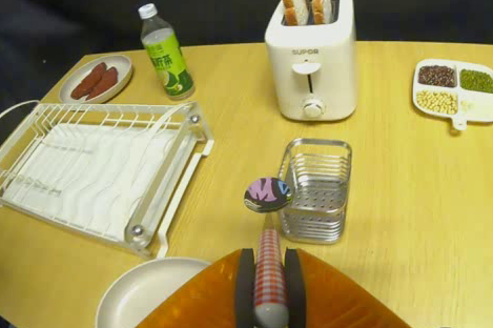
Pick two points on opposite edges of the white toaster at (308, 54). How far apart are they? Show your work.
Actual size ≈ 12.0 cm
Edges: (269, 58), (355, 51)
Size in the image = sqrt((355 - 269)^2 + (58 - 51)^2) = 86 px
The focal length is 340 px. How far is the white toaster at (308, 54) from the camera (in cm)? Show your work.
Distance = focal length * actual size / size in the image = 340 * 12.0 / 86 = 47.4 cm
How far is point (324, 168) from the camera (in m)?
0.410
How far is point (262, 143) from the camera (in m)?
0.521
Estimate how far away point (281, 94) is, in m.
0.522
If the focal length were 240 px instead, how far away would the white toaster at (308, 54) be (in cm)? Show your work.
Distance = focal length * actual size / size in the image = 240 * 12.0 / 86 = 33.5 cm
